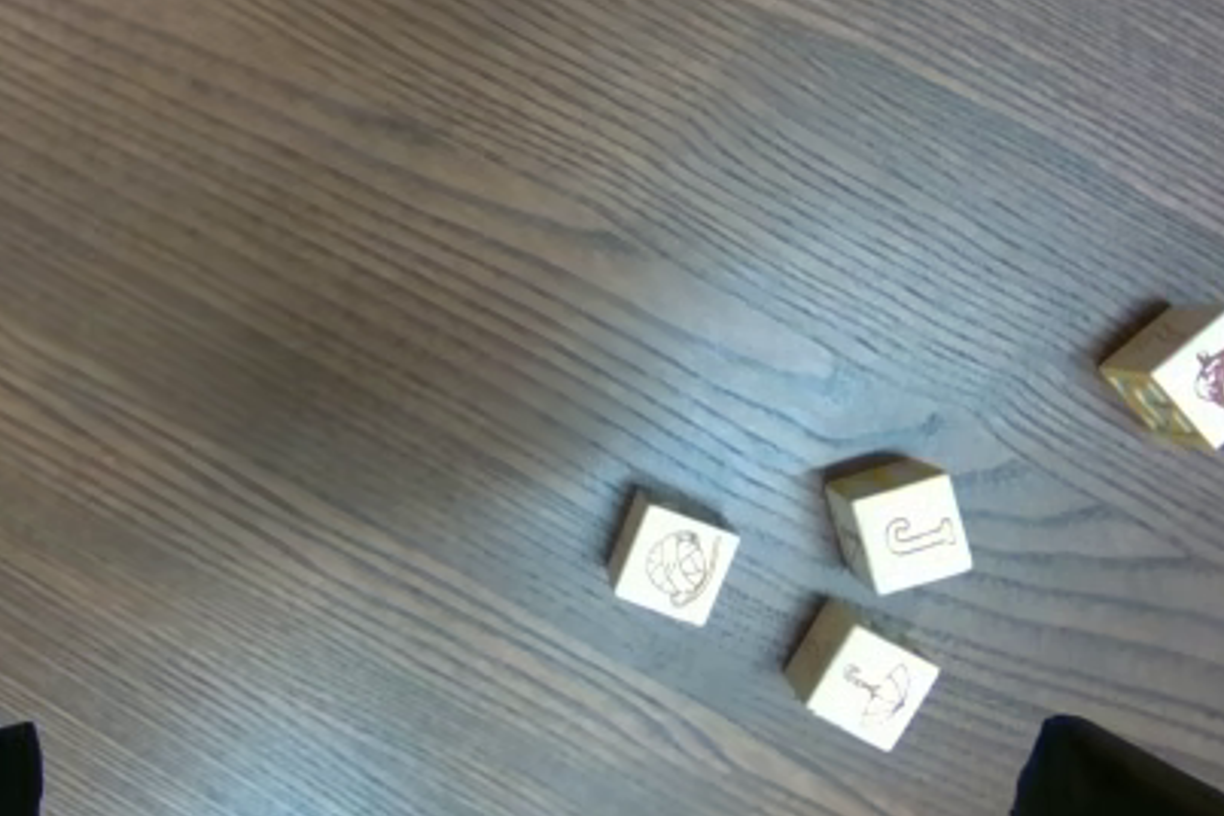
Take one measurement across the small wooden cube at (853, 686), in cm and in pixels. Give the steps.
Physical size ≈ 3.0 cm
Edges: (832, 721), (883, 638)
Size in the image = √((883 - 832)² + (721 - 638)²) = 97 px
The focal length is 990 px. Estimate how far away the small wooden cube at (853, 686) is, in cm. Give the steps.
Depth = focal length × physical size / size in the image = 990 × 3.0 / 97 = 30.6 cm
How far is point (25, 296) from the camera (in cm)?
32.6
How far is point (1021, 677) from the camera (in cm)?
32.5
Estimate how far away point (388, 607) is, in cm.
33.2
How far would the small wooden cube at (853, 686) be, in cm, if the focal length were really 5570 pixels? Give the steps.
Depth = focal length × physical size / size in the image = 5570 × 3.0 / 97 = 172.3 cm
